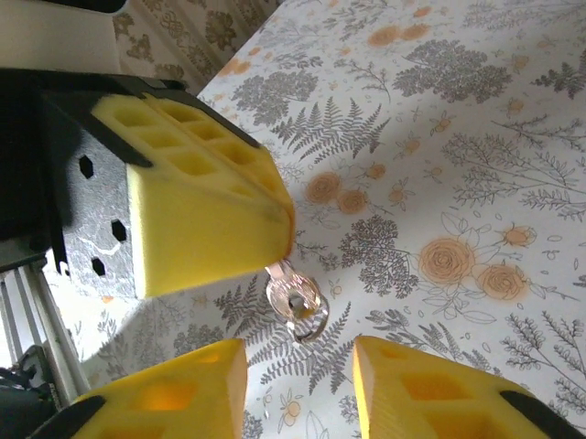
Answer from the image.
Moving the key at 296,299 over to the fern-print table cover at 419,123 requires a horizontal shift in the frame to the right.
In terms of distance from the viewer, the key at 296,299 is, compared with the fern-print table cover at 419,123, closer.
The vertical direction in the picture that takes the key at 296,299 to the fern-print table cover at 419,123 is up.
